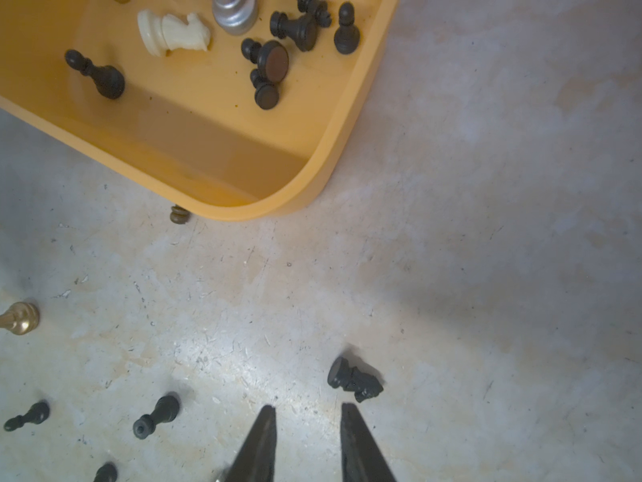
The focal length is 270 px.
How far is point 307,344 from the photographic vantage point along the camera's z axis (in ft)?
0.568

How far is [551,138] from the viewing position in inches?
6.13

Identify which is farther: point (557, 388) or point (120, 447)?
point (120, 447)

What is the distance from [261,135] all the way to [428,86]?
10.6cm

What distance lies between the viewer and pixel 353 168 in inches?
6.80

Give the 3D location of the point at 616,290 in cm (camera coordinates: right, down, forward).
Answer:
(15.5, 2.4, 14.7)

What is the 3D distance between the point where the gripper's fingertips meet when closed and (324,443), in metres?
0.101

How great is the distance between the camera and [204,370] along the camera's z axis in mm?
185

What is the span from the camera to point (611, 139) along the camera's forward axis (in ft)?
0.495

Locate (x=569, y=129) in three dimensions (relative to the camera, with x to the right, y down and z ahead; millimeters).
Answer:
(134, -56, 154)

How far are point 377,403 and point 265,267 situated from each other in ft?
0.348

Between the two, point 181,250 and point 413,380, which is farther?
point 181,250

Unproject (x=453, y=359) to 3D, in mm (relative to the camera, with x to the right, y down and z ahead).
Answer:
(77, 65, 159)

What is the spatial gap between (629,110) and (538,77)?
4.6 centimetres

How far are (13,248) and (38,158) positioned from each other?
2.96 inches

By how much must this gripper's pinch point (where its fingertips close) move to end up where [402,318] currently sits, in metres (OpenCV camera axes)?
(0.052, -0.010, 0.071)

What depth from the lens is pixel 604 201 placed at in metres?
0.150

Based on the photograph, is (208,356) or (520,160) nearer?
(520,160)

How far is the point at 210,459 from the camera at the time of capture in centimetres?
18.1

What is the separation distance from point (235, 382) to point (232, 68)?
202 mm

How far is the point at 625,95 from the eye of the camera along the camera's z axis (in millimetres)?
151

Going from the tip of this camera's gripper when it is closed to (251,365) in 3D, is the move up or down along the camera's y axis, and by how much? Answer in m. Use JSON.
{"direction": "down", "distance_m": 0.025}

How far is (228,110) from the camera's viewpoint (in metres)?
0.186

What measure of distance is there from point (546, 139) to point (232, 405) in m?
0.244

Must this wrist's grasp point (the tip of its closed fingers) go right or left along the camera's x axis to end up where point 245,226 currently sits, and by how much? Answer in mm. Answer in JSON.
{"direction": "left", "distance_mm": 49}
